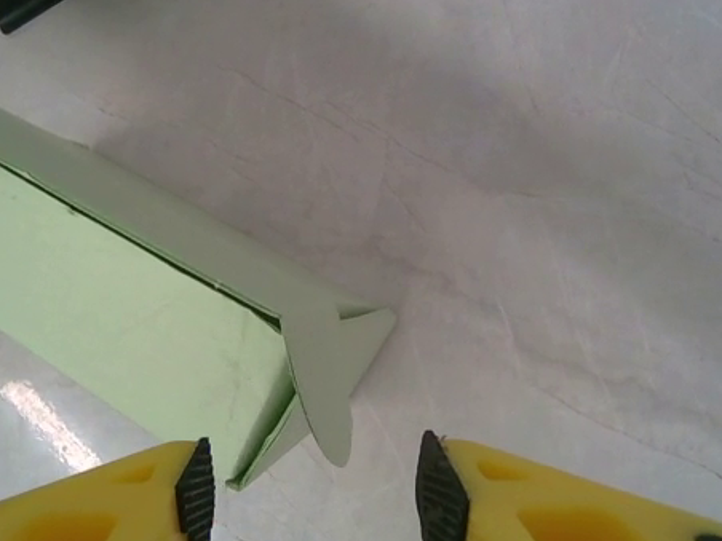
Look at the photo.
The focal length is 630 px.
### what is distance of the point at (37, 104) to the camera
0.275 meters.

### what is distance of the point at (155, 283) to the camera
0.143 meters.

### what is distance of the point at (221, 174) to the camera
0.258 meters.

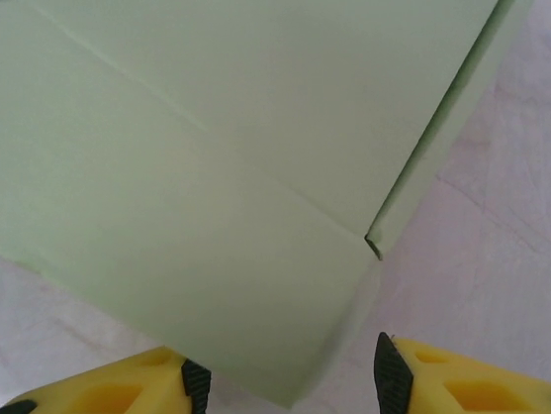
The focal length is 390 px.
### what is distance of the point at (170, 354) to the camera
0.081 meters.

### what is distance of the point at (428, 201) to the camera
0.138 meters.

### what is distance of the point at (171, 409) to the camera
0.070 meters.

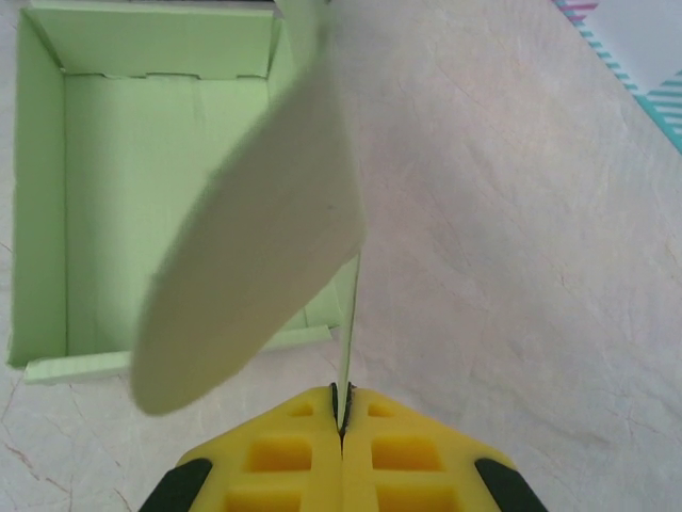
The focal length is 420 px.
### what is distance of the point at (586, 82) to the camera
0.334 meters.

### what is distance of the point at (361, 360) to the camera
0.205 meters.

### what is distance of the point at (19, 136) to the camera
0.156 meters.

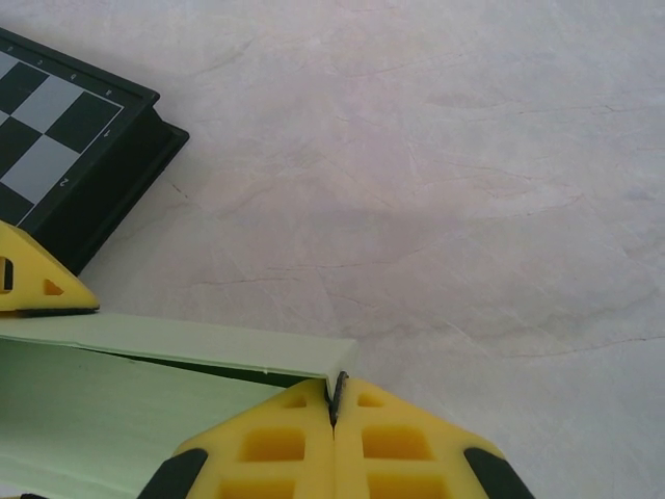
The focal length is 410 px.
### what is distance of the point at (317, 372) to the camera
0.083 meters.

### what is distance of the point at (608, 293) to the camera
0.199 meters.

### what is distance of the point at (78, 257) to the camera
0.263 meters.

